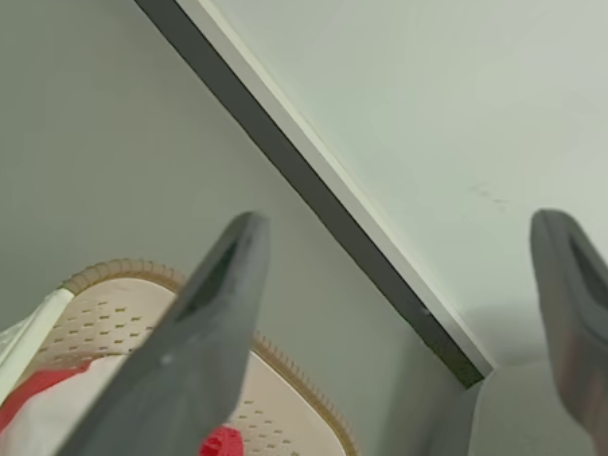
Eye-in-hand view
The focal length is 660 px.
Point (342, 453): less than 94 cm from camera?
yes

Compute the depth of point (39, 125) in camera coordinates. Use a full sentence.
The z-distance from the camera to point (39, 125) is 54.7 cm.

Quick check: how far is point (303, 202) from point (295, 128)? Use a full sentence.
Measured in 3D, the distance from point (303, 202) to point (295, 128) is 11.2 cm.

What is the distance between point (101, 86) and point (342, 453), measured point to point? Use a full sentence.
Taking depth into account, point (101, 86) and point (342, 453) are 37.4 cm apart.

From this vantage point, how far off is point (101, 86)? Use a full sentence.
The distance between the camera and point (101, 86) comes out to 60.3 cm.

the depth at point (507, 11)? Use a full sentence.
The z-distance from the camera to point (507, 11) is 54.9 cm.

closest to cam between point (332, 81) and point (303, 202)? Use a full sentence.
Point (332, 81) and point (303, 202) differ in depth, and the closer of them is point (332, 81).

